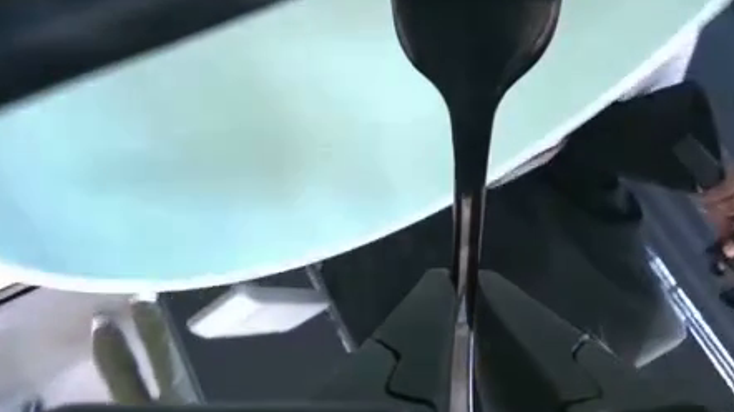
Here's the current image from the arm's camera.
please estimate depth for pixel (281, 55)
No need to be exact.
=> 0.14 metres
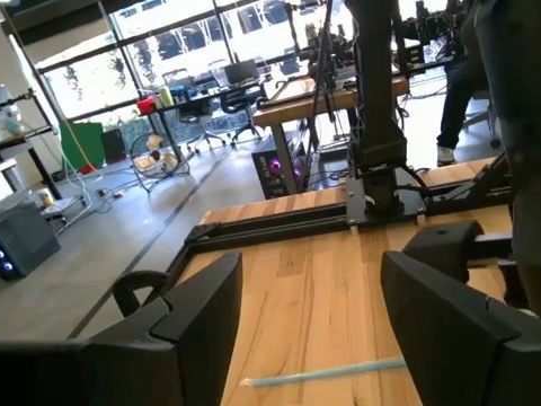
please estimate depth for pixel (14, 167)
No need to be exact.
=> 3.53 metres
